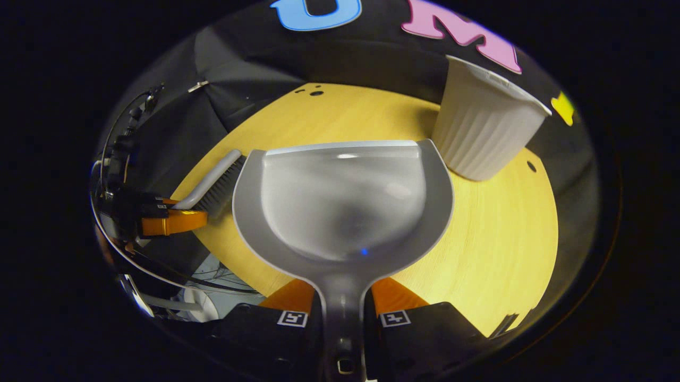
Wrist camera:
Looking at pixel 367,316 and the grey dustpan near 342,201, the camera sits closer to pixel 367,316.
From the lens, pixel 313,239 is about 151 millimeters away.
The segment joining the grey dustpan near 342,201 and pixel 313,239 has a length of 49 millimeters.
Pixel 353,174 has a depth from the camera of 169 millimeters.
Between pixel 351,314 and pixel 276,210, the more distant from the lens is pixel 276,210.
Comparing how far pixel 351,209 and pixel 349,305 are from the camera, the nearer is pixel 349,305.
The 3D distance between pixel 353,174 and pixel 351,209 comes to 40 millimeters.
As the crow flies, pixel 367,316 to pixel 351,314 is 16 millimeters.
